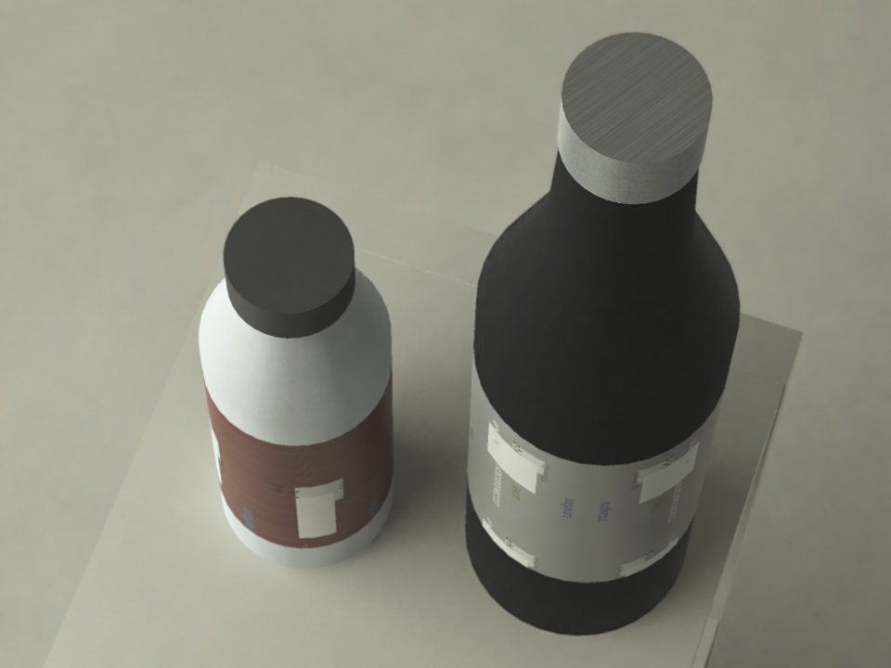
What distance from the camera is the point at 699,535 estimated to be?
0.790 m

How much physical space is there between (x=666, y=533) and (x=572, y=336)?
0.108 metres

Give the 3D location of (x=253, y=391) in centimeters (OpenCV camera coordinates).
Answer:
(-4.5, 1.4, 69.3)

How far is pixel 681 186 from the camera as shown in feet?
1.940

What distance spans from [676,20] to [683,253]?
0.710 m

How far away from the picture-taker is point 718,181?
1.286 meters

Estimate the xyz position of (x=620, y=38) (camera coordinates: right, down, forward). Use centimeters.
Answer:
(3.5, -5.9, 58.8)

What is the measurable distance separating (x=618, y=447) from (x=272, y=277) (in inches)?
3.44

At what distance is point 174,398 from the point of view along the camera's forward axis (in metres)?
0.806

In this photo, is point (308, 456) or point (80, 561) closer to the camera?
point (308, 456)

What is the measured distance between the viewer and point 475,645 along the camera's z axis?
0.776 meters

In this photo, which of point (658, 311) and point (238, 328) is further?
point (238, 328)

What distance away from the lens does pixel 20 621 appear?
1194 mm

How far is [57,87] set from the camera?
4.272 ft

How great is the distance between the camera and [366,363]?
0.696 metres

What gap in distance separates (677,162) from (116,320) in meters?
0.699

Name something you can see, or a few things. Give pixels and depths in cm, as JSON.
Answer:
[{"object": "bottle", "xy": [601, 353], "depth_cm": 63.7}]

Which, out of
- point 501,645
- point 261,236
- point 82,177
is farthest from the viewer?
point 82,177
